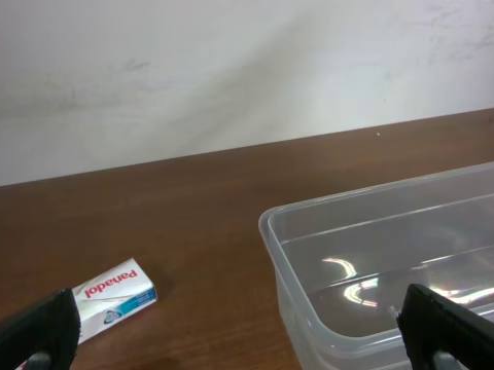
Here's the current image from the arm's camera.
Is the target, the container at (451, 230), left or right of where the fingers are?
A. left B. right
B
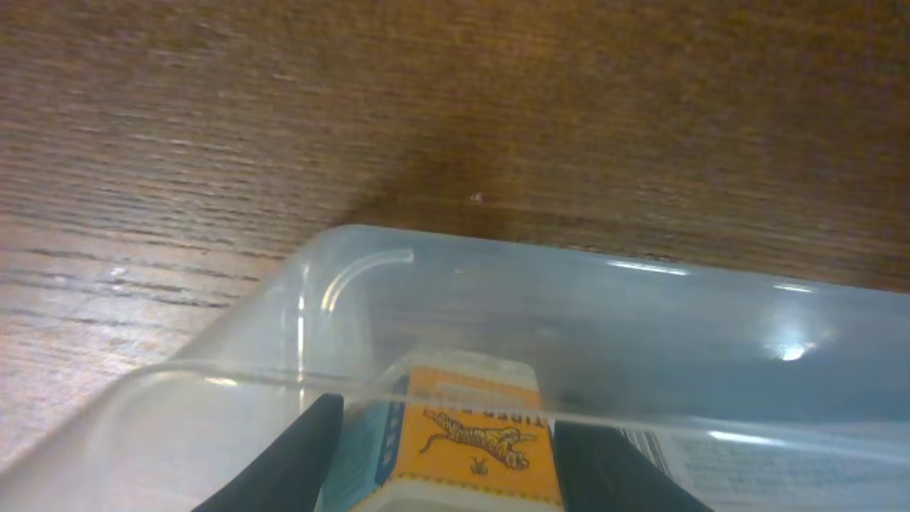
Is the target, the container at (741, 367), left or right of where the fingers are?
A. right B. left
A
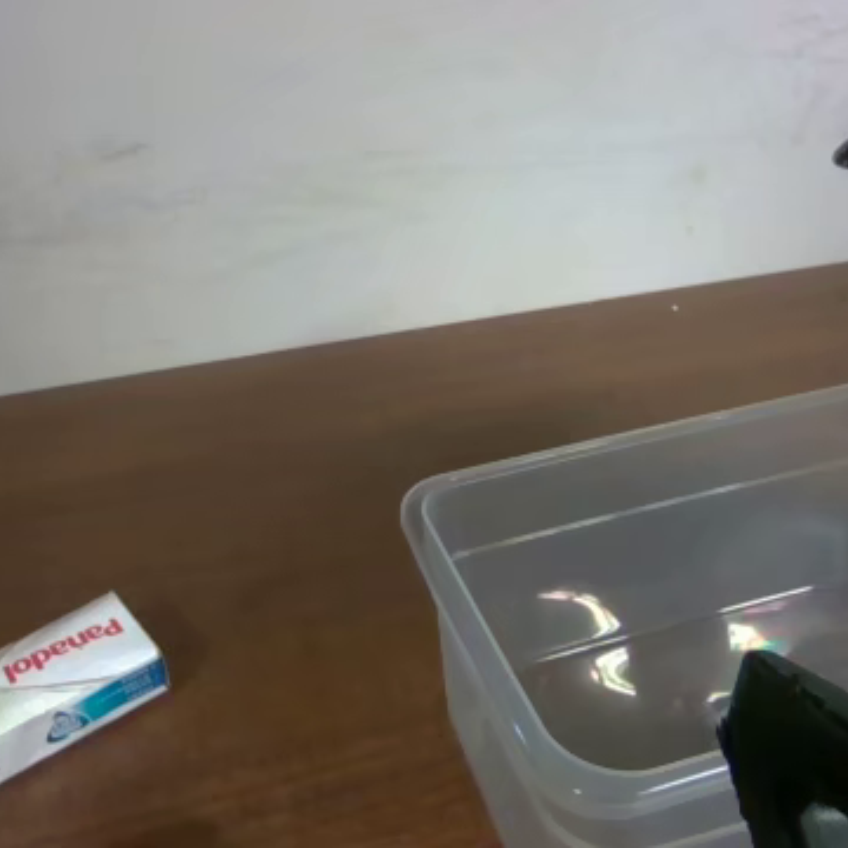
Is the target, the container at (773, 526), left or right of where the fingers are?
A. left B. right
B
